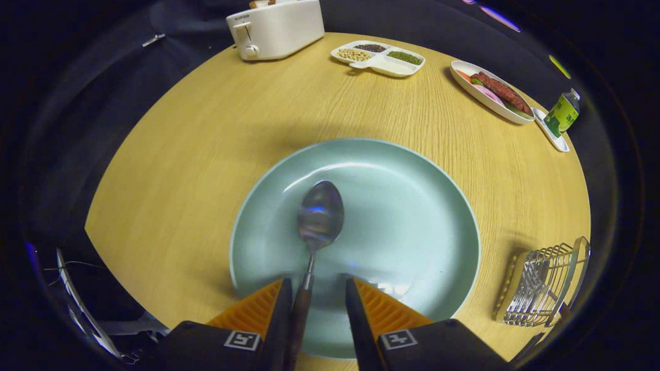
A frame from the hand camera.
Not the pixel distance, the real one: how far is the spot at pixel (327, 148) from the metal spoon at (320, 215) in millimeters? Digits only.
71

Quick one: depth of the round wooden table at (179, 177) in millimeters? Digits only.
215

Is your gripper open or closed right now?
Partly open

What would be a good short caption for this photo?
Gripper and spoon above a tabletop

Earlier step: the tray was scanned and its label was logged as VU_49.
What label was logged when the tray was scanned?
VU_49

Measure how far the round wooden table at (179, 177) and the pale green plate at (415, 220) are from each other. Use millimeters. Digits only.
281

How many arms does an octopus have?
Eight arms

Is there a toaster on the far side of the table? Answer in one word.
Yes

